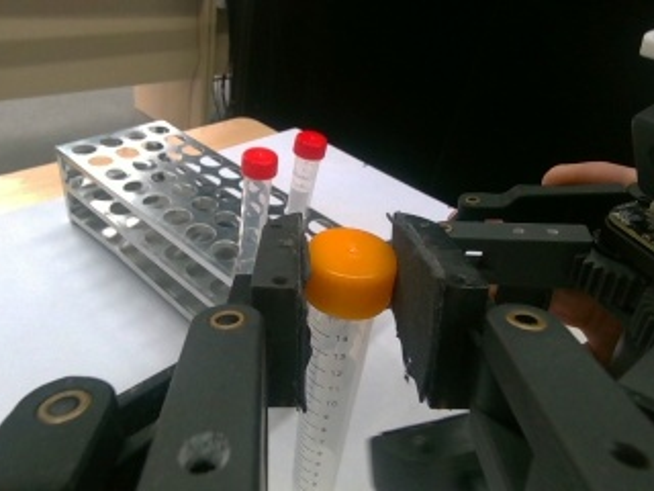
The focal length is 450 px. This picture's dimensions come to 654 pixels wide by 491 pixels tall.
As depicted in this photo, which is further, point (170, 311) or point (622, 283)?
point (170, 311)

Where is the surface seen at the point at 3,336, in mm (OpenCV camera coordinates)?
(-212, 59, 276)

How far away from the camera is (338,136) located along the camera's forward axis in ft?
4.545

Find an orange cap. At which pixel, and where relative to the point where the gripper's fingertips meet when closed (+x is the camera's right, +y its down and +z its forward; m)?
(350, 273), offset (0.001, 0.004, -0.021)

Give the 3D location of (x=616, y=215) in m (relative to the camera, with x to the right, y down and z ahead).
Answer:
(0.088, -0.009, 0.139)

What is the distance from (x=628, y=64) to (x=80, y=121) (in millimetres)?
2109

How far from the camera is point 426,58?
1.097 m

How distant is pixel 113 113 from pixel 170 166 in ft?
7.078

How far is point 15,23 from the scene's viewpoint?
1.227 metres

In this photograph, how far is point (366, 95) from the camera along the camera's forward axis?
1.261 metres

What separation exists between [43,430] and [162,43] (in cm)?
178.5

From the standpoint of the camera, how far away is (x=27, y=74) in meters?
1.310

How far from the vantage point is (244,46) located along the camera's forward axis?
137.6 cm

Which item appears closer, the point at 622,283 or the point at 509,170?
the point at 622,283

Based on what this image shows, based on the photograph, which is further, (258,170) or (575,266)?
(258,170)

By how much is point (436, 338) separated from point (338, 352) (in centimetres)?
2.8

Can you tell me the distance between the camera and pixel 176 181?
1.074ft

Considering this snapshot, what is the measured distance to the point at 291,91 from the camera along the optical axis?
1.483 meters
